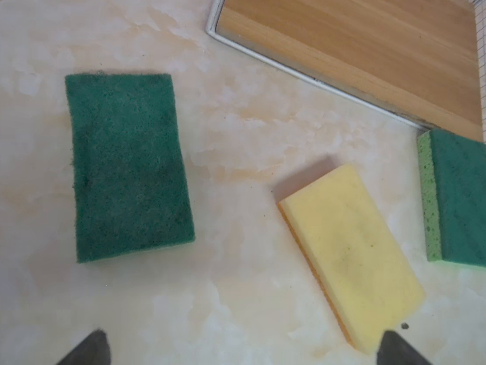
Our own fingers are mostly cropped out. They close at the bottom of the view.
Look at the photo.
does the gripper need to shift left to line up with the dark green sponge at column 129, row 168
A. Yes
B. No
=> A.
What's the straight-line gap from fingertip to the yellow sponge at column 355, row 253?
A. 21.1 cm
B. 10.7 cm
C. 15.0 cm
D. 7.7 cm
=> C.
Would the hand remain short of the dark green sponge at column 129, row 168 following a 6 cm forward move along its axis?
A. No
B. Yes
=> B.
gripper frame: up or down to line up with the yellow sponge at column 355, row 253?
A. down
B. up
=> A.
